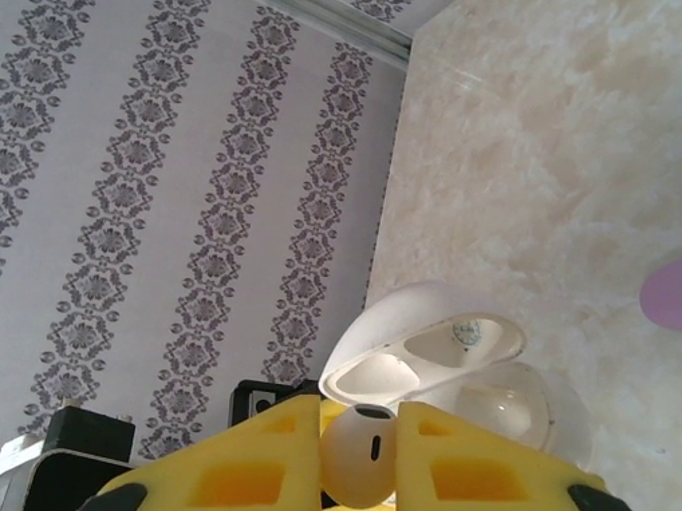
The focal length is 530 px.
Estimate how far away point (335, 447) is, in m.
0.086
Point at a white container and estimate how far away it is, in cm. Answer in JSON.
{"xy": [436, 344], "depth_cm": 10.7}
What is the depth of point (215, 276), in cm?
71.6
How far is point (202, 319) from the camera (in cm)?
70.2
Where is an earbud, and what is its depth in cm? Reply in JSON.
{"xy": [359, 440], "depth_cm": 8.6}
